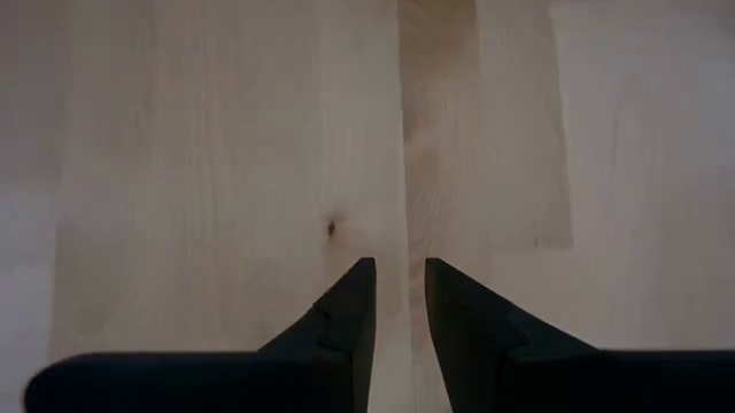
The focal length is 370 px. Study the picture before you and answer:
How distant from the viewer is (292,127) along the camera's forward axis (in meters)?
0.187

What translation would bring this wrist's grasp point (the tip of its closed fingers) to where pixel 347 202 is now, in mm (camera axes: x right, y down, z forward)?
(-21, -23, 75)

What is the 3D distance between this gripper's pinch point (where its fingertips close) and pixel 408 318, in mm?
78

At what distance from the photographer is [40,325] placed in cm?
17.1

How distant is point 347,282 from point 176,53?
0.554ft

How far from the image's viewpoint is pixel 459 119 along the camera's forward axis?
19.1 centimetres

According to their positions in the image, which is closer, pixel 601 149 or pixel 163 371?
pixel 163 371

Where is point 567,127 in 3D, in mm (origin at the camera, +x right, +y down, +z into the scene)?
(104, -43, 194)

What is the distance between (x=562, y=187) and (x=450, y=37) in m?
0.098

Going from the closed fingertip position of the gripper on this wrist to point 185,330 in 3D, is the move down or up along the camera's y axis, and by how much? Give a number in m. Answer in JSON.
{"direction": "down", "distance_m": 0.038}

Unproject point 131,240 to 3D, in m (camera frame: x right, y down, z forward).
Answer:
(-0.115, 0.015, 0.178)

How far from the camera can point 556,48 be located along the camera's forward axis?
0.198 m

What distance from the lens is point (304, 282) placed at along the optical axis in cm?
17.9

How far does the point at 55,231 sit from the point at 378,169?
0.158m

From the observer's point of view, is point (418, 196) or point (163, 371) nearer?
point (163, 371)

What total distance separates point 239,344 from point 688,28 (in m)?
0.289

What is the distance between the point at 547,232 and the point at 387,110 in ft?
0.334

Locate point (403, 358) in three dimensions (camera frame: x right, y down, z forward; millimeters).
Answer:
(16, 71, 177)

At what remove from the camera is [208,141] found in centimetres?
18.4

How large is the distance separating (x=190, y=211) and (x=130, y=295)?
0.048m

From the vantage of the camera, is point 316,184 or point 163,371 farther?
point 316,184

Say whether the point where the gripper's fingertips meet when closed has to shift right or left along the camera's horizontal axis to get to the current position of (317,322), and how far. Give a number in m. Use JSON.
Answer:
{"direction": "left", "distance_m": 0.020}

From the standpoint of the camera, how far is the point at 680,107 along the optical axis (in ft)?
0.648

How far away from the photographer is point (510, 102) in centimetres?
19.4

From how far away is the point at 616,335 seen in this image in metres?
0.183
